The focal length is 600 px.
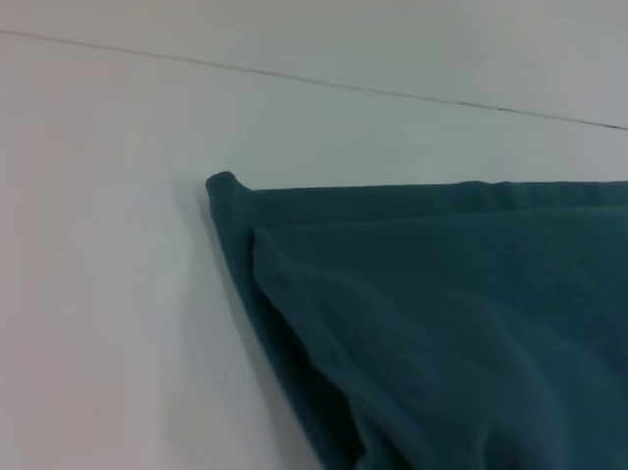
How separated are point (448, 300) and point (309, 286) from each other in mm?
68

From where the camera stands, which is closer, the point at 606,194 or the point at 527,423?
the point at 527,423

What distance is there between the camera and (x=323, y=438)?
21.6 cm

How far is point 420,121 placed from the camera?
14.60 inches

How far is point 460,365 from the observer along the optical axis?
0.250m

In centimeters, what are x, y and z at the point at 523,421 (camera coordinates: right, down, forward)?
(8.4, 7.5, 24.4)

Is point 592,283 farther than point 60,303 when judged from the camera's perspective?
Yes

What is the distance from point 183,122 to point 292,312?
4.50 inches

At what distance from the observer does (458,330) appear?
26.2 cm

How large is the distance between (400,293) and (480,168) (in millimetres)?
133

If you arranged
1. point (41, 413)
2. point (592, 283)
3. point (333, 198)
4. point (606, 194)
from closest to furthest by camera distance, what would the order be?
1. point (41, 413)
2. point (333, 198)
3. point (592, 283)
4. point (606, 194)

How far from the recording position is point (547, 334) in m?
0.292

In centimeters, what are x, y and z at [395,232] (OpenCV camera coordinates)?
(3.9, -0.1, 28.8)

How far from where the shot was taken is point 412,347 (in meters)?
0.247

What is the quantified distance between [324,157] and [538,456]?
17.0cm

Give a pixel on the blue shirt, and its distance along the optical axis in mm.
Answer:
[442, 315], 265 mm

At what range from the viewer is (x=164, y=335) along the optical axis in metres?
0.220

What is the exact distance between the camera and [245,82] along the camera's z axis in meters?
0.329
